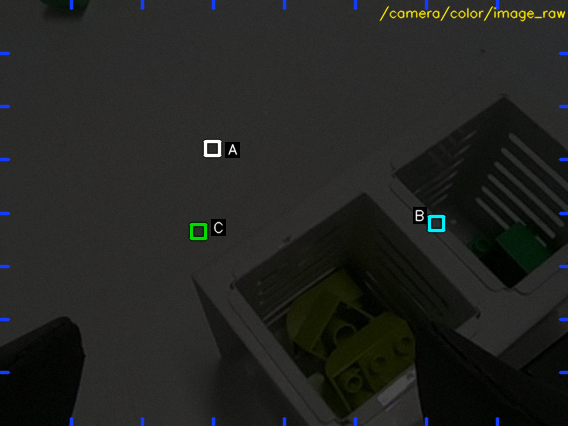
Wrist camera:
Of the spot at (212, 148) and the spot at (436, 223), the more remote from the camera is the spot at (212, 148).
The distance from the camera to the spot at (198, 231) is 42.7 cm.
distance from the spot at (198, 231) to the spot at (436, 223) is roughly 19.6 cm
